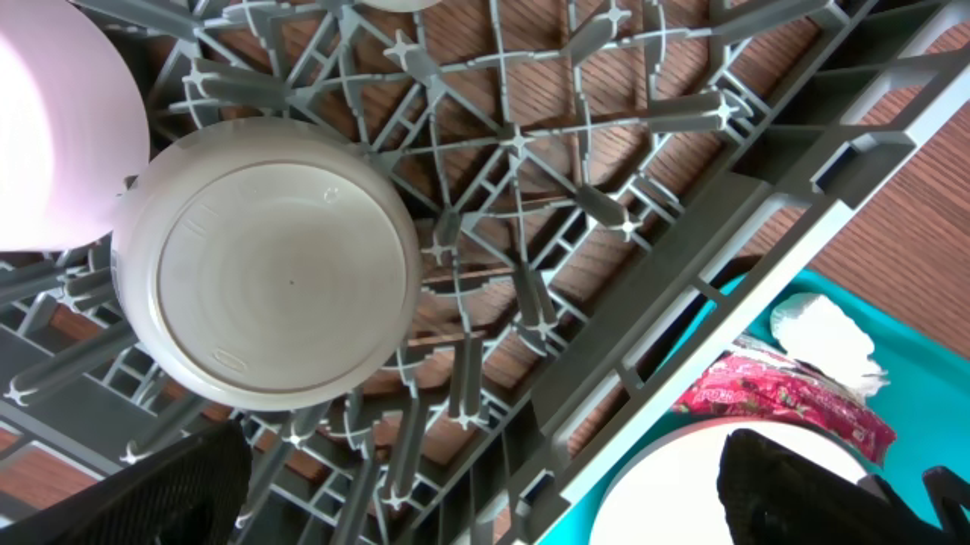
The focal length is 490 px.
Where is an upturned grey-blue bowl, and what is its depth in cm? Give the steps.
Position in the image: (273, 280)
Endpoints: (112, 264), (419, 264)
Size in pixels = 419 - 112 = 307 px
Physical size ≈ 10.4 cm
Depth = focal length · physical size / size in pixels = 490 · 10.4 / 307 = 16.6 cm
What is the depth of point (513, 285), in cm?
28.9
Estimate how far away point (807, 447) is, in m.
0.298
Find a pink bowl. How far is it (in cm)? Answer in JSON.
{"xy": [55, 137], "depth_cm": 19.0}
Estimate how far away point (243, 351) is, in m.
0.174
